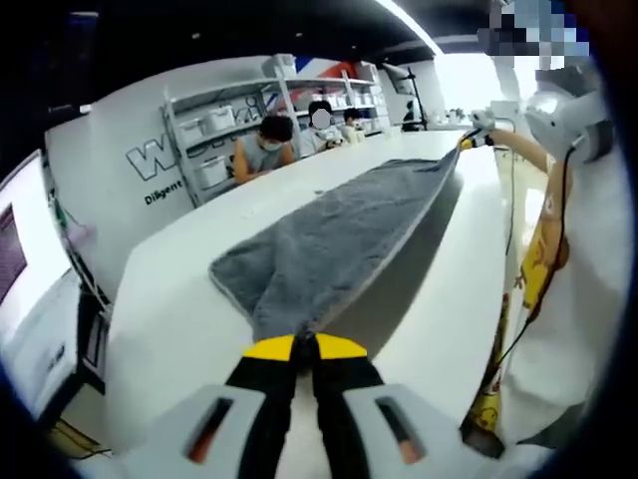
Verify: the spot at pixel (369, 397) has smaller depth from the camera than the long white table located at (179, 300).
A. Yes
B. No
A
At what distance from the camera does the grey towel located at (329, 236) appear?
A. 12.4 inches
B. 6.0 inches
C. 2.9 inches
A
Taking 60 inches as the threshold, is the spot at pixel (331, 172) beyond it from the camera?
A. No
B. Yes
A
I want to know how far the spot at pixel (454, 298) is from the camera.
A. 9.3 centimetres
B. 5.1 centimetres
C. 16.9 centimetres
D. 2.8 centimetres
C
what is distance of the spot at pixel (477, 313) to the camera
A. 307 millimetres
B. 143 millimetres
B
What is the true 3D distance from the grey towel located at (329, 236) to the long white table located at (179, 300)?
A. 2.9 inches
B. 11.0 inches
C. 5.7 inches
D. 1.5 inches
B
